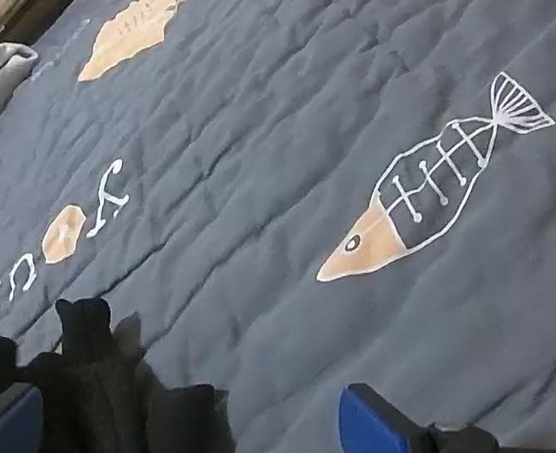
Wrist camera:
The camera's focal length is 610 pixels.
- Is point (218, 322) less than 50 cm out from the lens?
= yes
